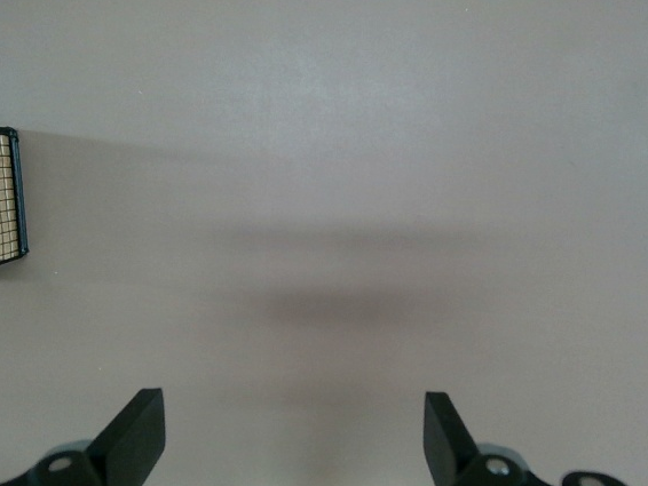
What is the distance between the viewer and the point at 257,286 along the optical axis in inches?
22.45

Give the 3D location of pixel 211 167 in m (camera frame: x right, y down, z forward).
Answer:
(-0.139, -0.093, 0.546)

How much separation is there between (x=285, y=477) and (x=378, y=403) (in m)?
0.170

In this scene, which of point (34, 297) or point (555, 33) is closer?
point (555, 33)

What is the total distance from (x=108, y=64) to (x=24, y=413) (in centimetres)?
47.9

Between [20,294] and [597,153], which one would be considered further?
[20,294]

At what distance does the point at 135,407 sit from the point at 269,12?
0.496 meters

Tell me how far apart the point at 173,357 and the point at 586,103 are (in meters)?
0.611

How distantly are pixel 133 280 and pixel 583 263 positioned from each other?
1.896ft

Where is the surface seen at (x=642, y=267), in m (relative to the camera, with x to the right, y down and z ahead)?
(0.409, 0.031, 0.559)

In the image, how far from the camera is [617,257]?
0.558m

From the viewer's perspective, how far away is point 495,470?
0.336 ft

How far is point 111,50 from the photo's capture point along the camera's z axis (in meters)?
0.524

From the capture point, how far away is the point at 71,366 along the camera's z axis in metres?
0.593

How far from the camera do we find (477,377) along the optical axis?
0.588 meters

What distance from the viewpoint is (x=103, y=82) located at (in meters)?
0.530

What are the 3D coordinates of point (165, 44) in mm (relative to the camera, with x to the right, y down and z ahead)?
(-187, -236, 522)

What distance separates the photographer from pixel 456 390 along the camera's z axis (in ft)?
1.939

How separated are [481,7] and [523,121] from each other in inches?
5.60

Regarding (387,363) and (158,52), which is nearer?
(158,52)

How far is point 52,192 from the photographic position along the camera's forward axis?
21.80 inches
